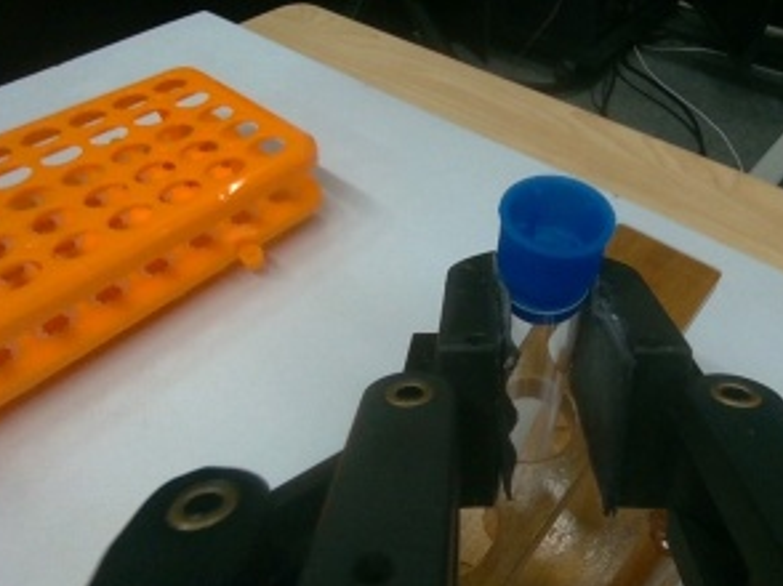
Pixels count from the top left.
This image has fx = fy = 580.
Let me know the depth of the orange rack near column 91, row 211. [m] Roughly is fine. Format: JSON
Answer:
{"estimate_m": 0.24}
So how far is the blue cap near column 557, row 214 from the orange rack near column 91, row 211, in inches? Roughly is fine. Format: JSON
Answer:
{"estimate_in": 10}
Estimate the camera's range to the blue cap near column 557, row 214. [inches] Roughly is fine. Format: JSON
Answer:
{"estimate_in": 3}
